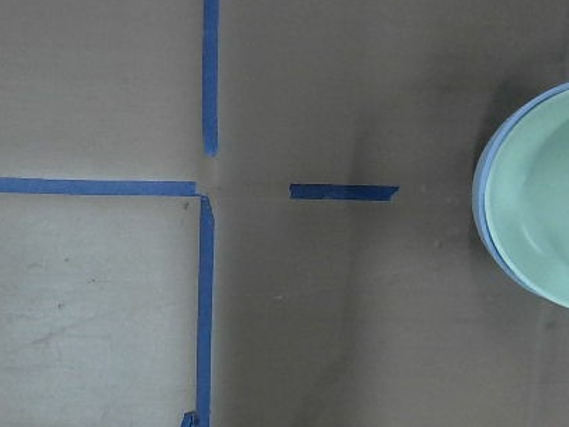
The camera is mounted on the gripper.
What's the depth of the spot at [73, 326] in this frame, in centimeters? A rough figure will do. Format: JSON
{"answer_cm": 44}

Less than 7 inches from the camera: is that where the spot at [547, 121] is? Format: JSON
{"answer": false}

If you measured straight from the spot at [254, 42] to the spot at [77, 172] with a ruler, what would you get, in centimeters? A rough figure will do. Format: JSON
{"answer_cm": 15}

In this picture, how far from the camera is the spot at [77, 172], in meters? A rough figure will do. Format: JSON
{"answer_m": 0.43}

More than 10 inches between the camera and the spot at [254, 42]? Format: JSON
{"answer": true}

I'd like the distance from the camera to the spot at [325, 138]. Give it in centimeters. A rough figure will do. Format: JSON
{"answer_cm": 45}

